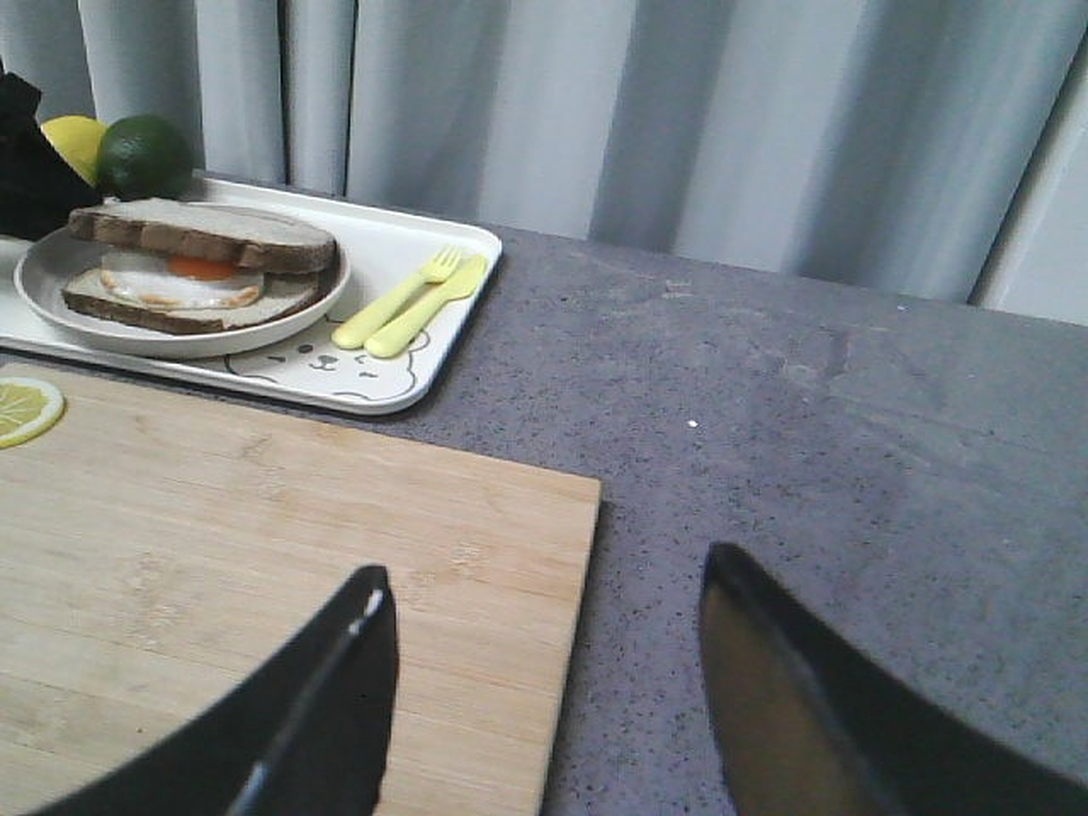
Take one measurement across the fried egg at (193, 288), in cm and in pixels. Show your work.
Physical size ≈ 9.5 cm
Edge pixels: (100, 273), (256, 299)
Size in pixels = sqrt((256 - 100)^2 + (299 - 273)^2) = 158 px
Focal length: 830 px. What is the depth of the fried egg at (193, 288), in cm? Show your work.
Distance from the camera = focal length * physical size / size in pixels = 830 * 9.5 / 158 = 49.9 cm
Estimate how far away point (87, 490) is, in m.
0.379
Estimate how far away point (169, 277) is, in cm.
51.8
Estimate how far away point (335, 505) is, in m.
0.386
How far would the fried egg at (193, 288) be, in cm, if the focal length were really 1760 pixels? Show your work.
Distance from the camera = focal length * physical size / size in pixels = 1760 * 9.5 / 158 = 105.8 cm
